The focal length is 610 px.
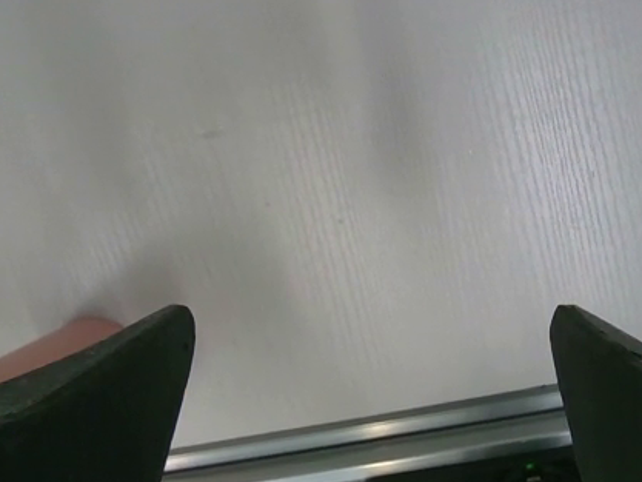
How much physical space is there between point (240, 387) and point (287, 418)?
1.25 inches

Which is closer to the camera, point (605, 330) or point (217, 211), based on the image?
point (605, 330)

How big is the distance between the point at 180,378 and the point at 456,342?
0.209m

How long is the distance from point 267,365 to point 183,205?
0.327 ft

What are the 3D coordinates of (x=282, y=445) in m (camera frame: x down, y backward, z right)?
(0.119, -0.357, -0.022)

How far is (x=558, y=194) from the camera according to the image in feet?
0.960

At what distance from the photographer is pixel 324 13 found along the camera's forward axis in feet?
0.942

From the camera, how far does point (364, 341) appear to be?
1.086 ft

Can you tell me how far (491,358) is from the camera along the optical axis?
322mm

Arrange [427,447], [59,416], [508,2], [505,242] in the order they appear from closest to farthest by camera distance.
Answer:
[59,416]
[508,2]
[505,242]
[427,447]

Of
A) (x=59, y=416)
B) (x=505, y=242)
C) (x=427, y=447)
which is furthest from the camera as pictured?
(x=427, y=447)

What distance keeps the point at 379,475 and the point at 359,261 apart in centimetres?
12.9

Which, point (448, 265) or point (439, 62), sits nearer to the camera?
point (439, 62)

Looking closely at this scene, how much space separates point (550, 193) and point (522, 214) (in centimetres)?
1.7

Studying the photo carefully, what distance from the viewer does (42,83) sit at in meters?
0.320

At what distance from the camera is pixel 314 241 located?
320 millimetres

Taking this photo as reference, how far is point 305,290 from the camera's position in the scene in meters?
0.328

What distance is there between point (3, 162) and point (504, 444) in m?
0.310

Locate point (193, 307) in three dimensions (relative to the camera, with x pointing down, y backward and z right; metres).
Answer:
(0.036, -0.342, -0.069)

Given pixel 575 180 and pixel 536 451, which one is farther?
pixel 536 451

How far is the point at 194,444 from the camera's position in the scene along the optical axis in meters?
0.367

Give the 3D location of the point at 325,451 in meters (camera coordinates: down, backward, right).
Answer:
(0.124, -0.357, 0.003)

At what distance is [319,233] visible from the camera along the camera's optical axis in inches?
12.52
